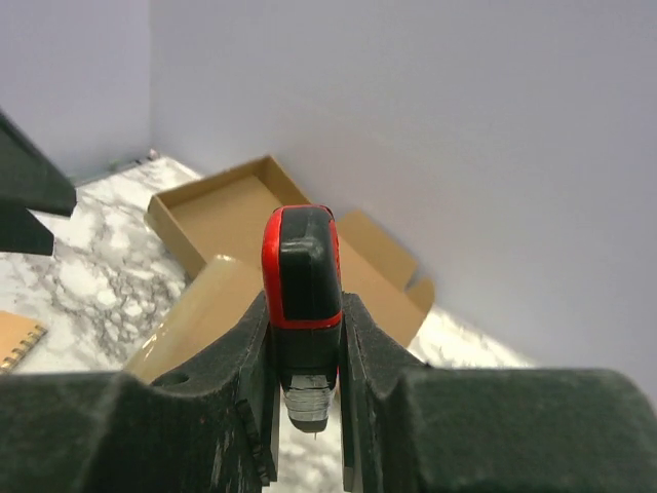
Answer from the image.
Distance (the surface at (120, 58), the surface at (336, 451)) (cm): 77.3
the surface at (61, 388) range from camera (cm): 3.3
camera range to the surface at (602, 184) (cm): 54.0
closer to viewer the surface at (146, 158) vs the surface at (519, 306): surface at (519, 306)
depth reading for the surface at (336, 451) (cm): 48.8
